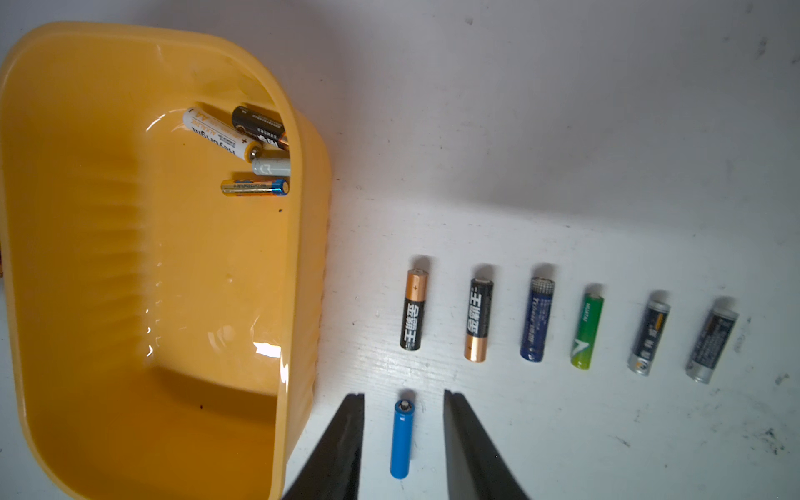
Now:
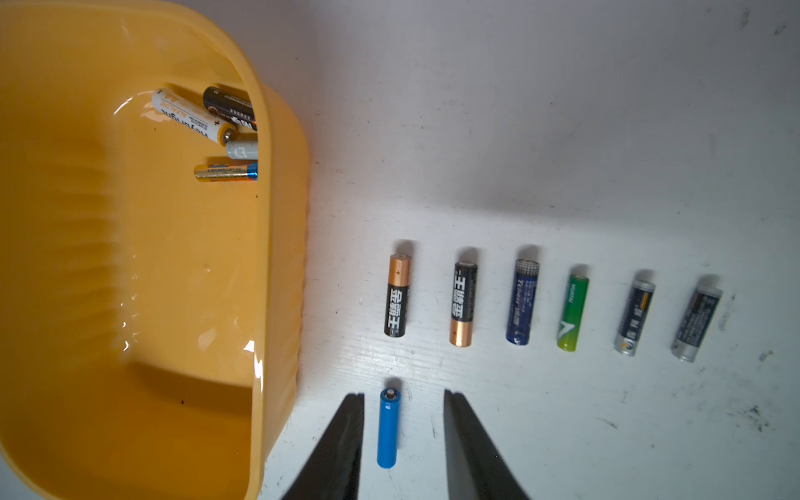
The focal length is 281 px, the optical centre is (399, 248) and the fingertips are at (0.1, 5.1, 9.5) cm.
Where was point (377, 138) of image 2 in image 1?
[397, 156]
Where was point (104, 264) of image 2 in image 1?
[132, 272]
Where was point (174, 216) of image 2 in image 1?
[199, 228]
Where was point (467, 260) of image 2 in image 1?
[483, 277]
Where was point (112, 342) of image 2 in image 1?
[137, 347]
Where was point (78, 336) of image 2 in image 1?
[105, 341]
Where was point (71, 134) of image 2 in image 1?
[107, 150]
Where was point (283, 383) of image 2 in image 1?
[303, 393]
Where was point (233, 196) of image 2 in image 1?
[257, 210]
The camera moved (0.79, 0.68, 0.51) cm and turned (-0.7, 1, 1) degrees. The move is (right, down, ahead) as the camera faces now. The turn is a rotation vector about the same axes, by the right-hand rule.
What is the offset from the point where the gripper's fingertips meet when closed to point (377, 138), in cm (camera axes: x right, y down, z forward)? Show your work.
Same point in image 1: (397, 156)
Lens distortion: small
With the camera's turn undone = (397, 156) rotated by (0.7, -1, -1) degrees = (390, 152)
Shift in y = 152 − 138 = 14 px
Pixels from centre = 152 − 248 = -96 px
Depth = (focal length × move down − pixels from centre × move ahead) / shift = (281 × 0.68 − (-96) × 0.51) / 14 = (191.08 − (-48.96)) / 14 = 240.04 / 14 = 17.1 cm
Right of the camera ≈ -1.3 cm
Down from the camera ≈ -6.3 cm
From the fingertips = (right, down, depth) − fingertips = (-1.3, -6.3, 17.1) − (0.1, 5.1, 9.5) = (-1.4, -11.4, 7.6) cm
Between the fingers? no
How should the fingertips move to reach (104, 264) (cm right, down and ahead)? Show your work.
Same point in image 1: (132, 272)
Lens distortion: small
With the camera's turn undone = (132, 272) rotated by (0.7, -1, -1) degrees = (123, 274)
Shift in x = 123 − 104 = 19 px
Pixels from centre = 123 − 399 = -276 px
Depth = (focal length × move right − pixels from centre × move ahead) / shift = (281 × 0.79 − (-276) × 0.51) / 19 = (221.99 − (-140.76)) / 19 = 362.75 / 19 = 19.1 cm
Right of the camera = (x − centre x) × depth / focal length = (104 − 399) × 19.1 / 281 = -20.1 cm
Down from the camera = (y − centre y) × depth / focal length = (264 − 248) × 19.1 / 281 = 1.1 cm
From the fingertips = (right, down, depth) − fingertips = (-20.1, 1.1, 19.1) − (0.1, 5.1, 9.5) = (-20.2, -4.0, 9.6) cm
Between the fingers? no
